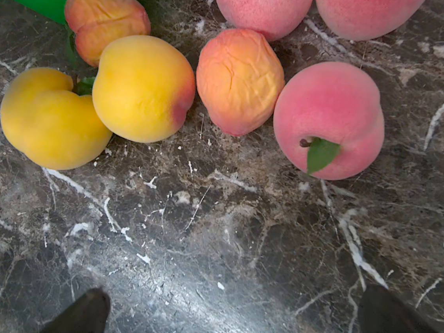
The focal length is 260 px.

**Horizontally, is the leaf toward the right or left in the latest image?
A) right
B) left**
A) right

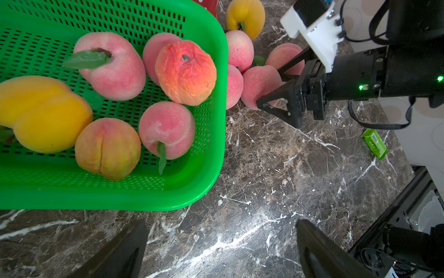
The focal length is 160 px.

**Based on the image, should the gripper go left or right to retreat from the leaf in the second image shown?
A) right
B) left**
A) right

